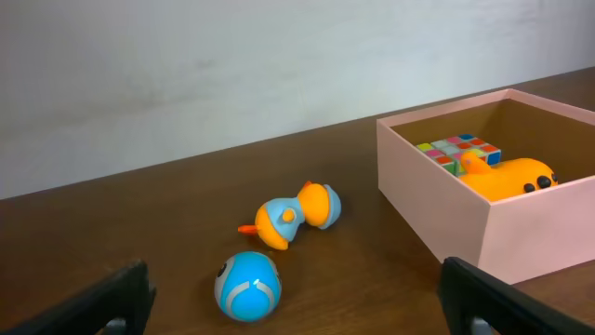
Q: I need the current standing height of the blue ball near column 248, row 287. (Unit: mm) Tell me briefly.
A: It stands 58 mm high.
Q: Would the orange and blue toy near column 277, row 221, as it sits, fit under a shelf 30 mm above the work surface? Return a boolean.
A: False
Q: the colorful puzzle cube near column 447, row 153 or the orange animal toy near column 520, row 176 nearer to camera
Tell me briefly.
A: The orange animal toy is closer.
